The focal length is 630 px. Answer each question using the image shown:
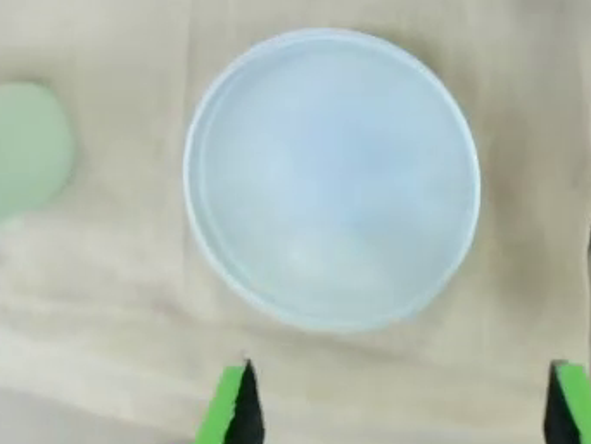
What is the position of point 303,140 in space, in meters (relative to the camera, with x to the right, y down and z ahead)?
(0.003, -0.034, 0.261)

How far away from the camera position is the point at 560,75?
227 mm

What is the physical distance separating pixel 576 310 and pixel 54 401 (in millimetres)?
325

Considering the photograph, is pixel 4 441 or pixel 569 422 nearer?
pixel 569 422

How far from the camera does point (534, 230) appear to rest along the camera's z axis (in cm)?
24.6

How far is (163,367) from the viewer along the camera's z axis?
33.9cm

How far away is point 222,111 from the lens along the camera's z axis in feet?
0.861

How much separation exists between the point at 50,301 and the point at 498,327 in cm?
25.3

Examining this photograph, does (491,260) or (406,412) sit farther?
(406,412)

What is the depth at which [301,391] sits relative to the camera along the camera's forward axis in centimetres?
30.7

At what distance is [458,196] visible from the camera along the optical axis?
24.4 centimetres

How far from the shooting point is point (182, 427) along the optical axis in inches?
14.01

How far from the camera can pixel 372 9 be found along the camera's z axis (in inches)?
9.89

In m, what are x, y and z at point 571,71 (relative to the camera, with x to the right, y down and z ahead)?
(0.106, -0.060, 0.224)

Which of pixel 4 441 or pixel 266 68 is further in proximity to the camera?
pixel 4 441

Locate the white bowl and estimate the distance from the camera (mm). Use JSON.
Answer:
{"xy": [334, 178], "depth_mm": 262}

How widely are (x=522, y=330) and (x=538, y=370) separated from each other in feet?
0.071

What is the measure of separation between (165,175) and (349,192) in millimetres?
99
